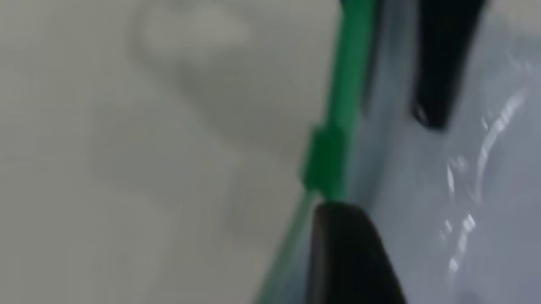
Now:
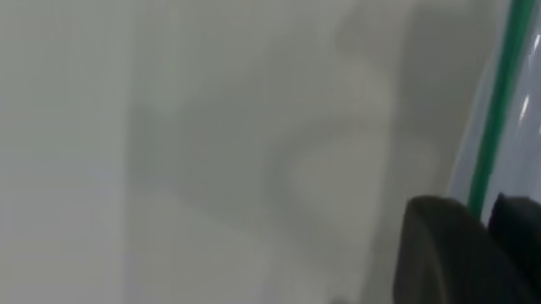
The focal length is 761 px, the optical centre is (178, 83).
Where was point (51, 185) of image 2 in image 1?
out of view
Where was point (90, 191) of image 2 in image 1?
out of view
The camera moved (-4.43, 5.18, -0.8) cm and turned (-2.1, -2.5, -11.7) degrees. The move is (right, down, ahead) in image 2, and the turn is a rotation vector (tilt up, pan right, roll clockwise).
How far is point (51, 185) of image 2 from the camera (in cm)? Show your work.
Match in image 1: out of view, so can't triangulate
Depth by eye ≈ 27.0 cm
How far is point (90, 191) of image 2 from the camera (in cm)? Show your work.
Match in image 1: out of view, so can't triangulate
Depth by eye ≈ 26.6 cm
